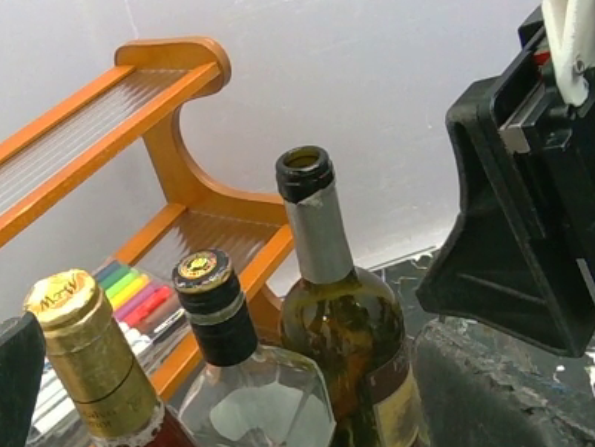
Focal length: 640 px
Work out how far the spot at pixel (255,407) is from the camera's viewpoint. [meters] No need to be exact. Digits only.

0.31

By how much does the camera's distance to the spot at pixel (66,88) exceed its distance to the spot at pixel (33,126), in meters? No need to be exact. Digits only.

0.11

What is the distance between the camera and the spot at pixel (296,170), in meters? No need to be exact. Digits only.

0.31

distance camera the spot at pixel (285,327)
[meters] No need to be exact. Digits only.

0.37

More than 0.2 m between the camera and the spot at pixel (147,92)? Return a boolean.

True

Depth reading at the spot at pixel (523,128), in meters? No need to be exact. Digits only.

0.18

